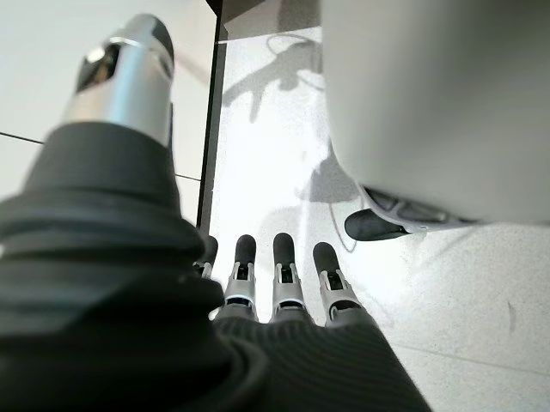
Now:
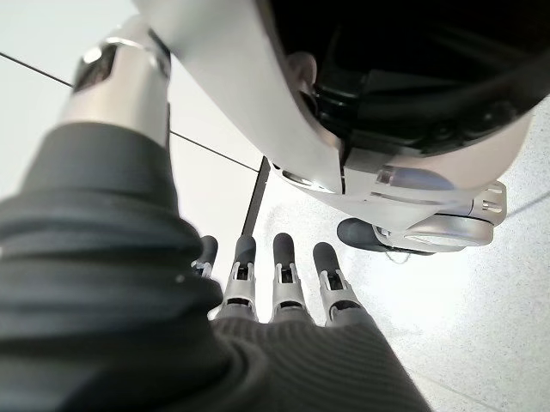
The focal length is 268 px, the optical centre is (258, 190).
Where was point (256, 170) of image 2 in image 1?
[198, 179]
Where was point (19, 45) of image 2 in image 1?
out of view
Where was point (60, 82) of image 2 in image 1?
out of view
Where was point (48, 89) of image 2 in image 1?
out of view
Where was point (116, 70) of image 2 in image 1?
moved
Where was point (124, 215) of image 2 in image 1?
on the gripper
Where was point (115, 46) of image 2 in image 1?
on the gripper
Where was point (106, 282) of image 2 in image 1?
on the gripper
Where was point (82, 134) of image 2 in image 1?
on the gripper
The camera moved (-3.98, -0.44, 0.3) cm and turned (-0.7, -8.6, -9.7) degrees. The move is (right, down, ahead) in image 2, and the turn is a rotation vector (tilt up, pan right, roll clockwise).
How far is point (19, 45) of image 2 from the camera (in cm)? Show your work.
Match in image 1: out of view, so can't triangulate
Depth by eye ≈ 24.2 cm
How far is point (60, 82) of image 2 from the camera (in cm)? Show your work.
Match in image 1: out of view, so can't triangulate
Depth by eye ≈ 27.4 cm
